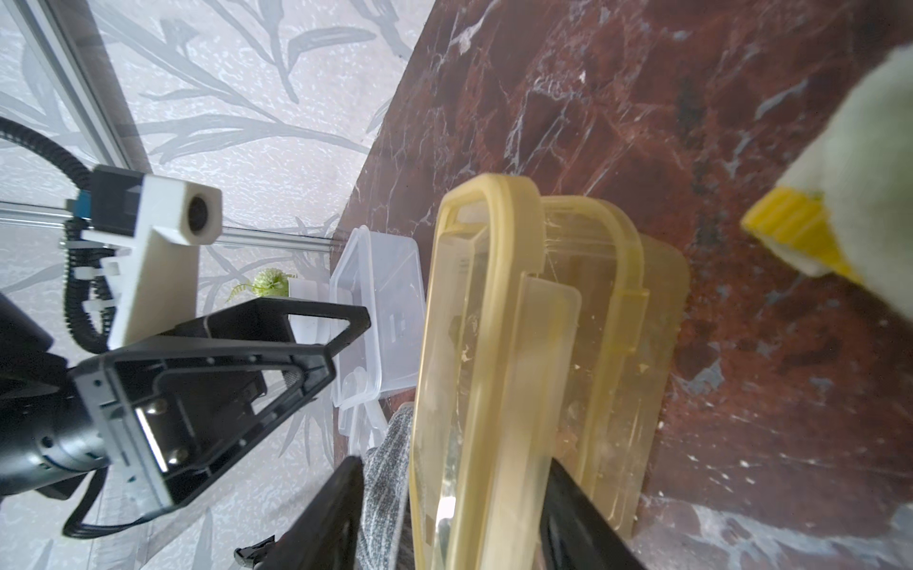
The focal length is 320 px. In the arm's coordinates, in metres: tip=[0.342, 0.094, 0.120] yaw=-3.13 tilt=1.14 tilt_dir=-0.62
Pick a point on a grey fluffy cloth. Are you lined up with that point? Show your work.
Grey fluffy cloth: at (385, 533)
Going straight down, the gripper lands at: (647, 420)
Offset right in the picture ~ -0.180 m
Offset up in the picture ~ -0.118 m
Picture right, in the arm's axes = (cos(yaw), sin(yaw)) = (cos(-3.13), sin(-3.13)) = (-1.000, -0.012)
Picture up, in the arm's axes = (-sin(yaw), cos(yaw)) = (0.012, -1.000)
Move = offset right * picture right + offset up * picture up = -0.180 * (-1.000, -0.012) + (-0.118) * (0.012, -1.000) = (0.179, 0.120) m
Target = tip + move = (0.342, 0.094) + (0.179, 0.120) = (0.521, 0.214) m
Distance to move = sqrt(0.179**2 + 0.120**2) = 0.216 m
Lined up (within 0.02 m)? 0.216 >= 0.02, so no
